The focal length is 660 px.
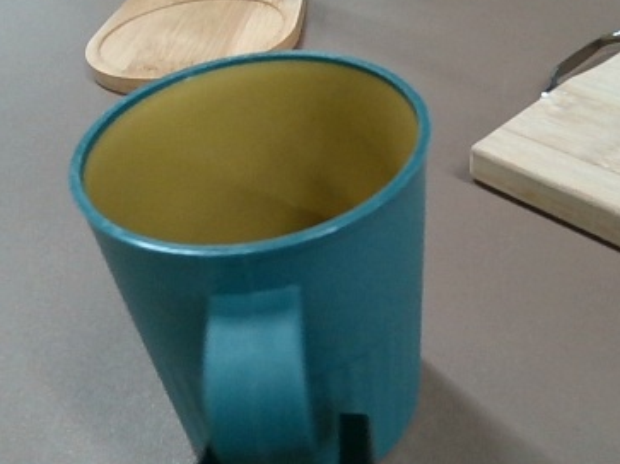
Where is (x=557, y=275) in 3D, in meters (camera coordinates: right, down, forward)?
(0.091, 0.016, 0.240)

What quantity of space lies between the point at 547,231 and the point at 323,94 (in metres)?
0.126

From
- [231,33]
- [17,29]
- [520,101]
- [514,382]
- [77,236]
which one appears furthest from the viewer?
[17,29]

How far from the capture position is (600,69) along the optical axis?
0.321 meters

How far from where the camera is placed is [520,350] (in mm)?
216

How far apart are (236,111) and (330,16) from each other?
29.0 cm

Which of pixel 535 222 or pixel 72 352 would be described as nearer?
pixel 72 352

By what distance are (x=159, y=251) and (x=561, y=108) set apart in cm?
23.2

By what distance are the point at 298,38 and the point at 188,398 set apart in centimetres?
31.4

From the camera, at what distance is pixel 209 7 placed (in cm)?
46.3

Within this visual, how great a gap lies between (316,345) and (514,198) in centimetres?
16.7

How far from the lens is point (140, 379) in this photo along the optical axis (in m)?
0.226

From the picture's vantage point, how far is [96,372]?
0.231 metres

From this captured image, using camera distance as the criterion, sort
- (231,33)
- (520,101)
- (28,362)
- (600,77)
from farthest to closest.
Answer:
1. (231,33)
2. (520,101)
3. (600,77)
4. (28,362)

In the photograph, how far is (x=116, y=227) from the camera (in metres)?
0.130

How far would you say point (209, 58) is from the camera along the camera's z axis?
1.297 feet

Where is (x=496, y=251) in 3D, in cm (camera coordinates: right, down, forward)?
(7.2, 0.8, 25.4)

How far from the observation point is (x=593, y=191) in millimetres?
249

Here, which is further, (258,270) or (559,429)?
(559,429)

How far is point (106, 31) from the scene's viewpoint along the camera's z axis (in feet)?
1.463

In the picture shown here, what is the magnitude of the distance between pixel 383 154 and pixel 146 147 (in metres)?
0.063

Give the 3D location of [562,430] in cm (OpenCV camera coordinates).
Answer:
(7.4, 5.9, 19.2)

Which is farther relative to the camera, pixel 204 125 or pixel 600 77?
pixel 600 77
